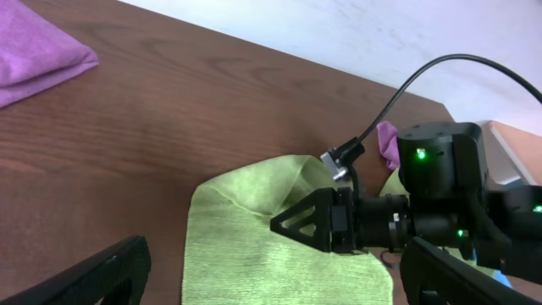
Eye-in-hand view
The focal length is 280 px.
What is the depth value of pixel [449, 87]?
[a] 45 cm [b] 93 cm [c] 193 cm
b

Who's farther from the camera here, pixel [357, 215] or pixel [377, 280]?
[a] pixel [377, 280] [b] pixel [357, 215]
a

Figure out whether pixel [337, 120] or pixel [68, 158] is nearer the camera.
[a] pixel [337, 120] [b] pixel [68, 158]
b

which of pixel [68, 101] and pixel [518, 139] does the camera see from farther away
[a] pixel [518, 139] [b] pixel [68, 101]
a

